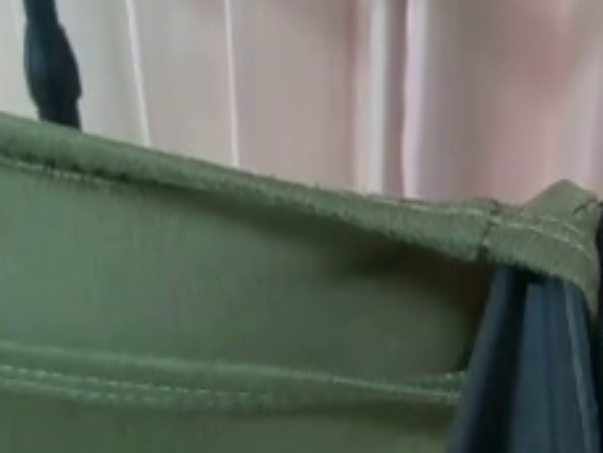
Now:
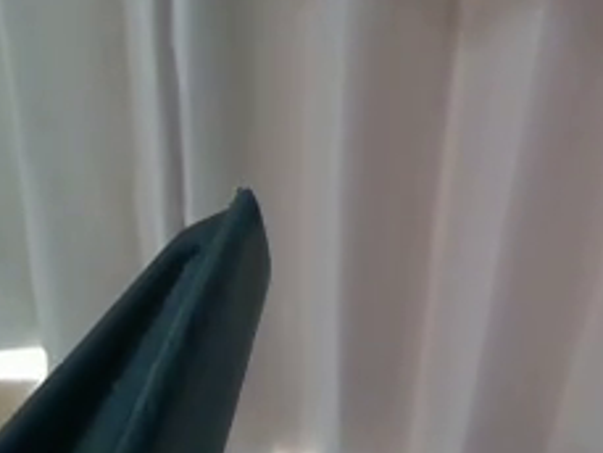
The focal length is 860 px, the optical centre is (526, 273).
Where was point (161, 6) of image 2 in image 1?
[393, 115]
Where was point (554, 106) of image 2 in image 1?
out of view
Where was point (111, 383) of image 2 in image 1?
on the gripper
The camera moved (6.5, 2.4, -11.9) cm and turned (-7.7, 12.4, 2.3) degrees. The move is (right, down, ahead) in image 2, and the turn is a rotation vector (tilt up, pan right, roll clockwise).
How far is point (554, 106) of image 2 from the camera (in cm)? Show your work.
Same point in image 1: out of view, so can't triangulate
Depth ≈ 77.5 cm
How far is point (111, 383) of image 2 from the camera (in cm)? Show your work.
Same point in image 1: it moves with the camera, so can't triangulate
Depth ≈ 13.7 cm
